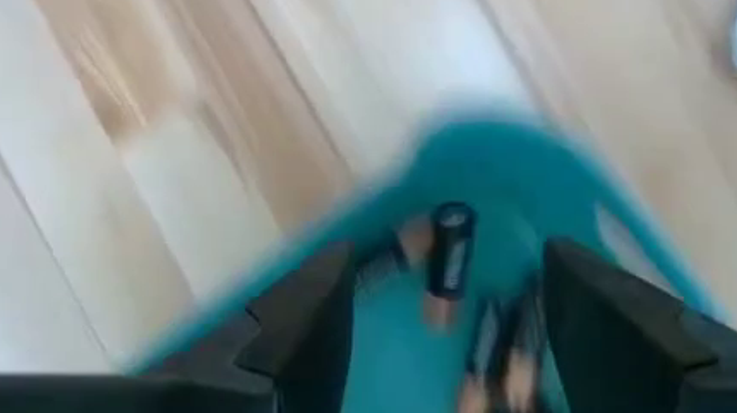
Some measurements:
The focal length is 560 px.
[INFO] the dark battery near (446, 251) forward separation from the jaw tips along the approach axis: 7.4 cm.
